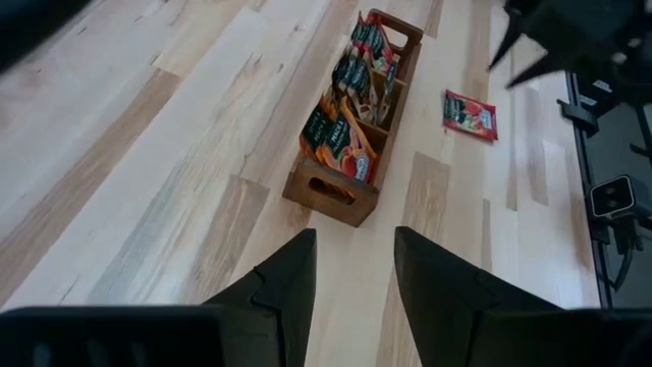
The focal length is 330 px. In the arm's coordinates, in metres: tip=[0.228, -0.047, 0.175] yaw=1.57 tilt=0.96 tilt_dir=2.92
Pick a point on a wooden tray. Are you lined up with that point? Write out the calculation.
Wooden tray: pixel (309, 192)
Going straight down, the gripper lands at: (271, 332)
Gap right in the picture ≈ 0.017 m
Gap up in the picture ≈ 0.110 m
Picture right, in the arm's axes = (cos(yaw), sin(yaw)) = (cos(1.57), sin(1.57)) = (0.001, 1.000)
Picture up, in the arm's axes = (-sin(yaw), cos(yaw)) = (-1.000, 0.001)
Move = gap right · picture right + gap up · picture up = 0.017 · (0.001, 1.000) + 0.110 · (-1.000, 0.001) = (-0.110, 0.017) m
Goal = tip + move = (0.228, -0.047) + (-0.110, 0.017) = (0.118, -0.030) m
Length of the move = √((-0.110)² + 0.017²) = 0.111 m
Lined up (within 0.02 m)? 0.111 ≥ 0.02, so no
